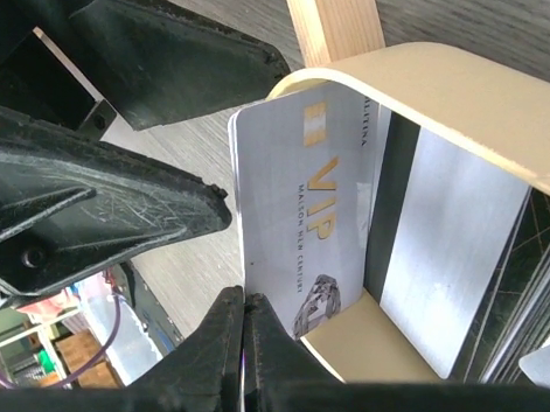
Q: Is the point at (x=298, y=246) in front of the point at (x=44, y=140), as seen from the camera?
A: nope
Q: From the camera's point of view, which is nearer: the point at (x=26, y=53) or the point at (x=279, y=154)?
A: the point at (x=279, y=154)
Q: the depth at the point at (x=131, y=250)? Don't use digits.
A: fourteen centimetres
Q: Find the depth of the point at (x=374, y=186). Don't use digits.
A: sixteen centimetres
